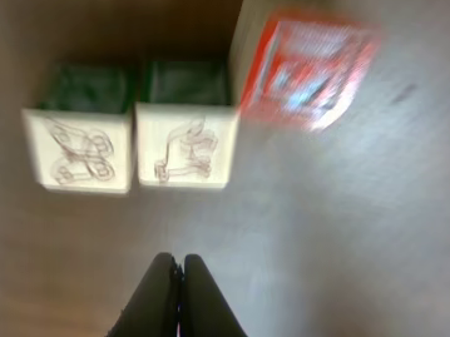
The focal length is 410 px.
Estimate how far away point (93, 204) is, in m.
0.183
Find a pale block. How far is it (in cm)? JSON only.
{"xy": [82, 145], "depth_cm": 12.3}
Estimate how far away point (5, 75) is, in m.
0.143
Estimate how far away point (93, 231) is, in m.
0.194
